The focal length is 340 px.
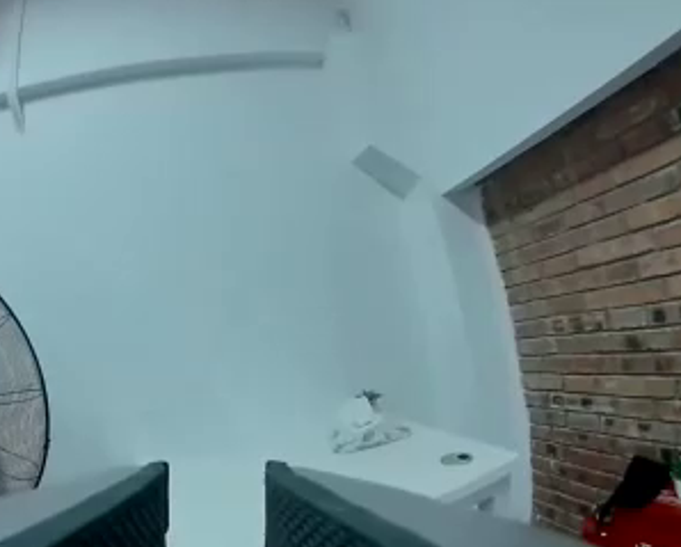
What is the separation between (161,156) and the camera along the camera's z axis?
101.1 cm

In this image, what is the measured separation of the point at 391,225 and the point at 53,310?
46.29 inches

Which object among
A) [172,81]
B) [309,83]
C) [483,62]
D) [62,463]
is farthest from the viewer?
[309,83]

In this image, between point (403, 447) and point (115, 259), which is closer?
point (403, 447)

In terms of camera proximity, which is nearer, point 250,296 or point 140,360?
point 140,360

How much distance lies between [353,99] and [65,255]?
3.745 feet

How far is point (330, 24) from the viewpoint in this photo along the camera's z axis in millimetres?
1362

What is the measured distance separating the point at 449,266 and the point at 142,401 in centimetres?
104.5

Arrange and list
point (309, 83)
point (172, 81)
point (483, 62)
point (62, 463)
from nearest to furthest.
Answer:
point (62, 463), point (483, 62), point (172, 81), point (309, 83)

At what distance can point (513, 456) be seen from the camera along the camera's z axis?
24.12 inches

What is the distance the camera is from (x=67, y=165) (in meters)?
0.871

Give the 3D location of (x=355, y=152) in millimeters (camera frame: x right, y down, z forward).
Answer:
(66, -436, 1262)

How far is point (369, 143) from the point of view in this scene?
117.9cm

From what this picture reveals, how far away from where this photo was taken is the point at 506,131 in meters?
0.946

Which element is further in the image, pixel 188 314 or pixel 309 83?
pixel 309 83

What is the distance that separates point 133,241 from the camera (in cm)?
92.0

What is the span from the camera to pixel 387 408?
3.749 ft

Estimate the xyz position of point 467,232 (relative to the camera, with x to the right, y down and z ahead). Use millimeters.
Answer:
(434, -139, 1224)

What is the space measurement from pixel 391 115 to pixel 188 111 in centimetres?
71.7

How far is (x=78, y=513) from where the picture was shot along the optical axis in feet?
0.173

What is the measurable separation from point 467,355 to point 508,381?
0.188 meters

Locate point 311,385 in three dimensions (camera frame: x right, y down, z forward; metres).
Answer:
(-0.078, 0.348, 1.057)

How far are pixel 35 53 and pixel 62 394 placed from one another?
1.262 m
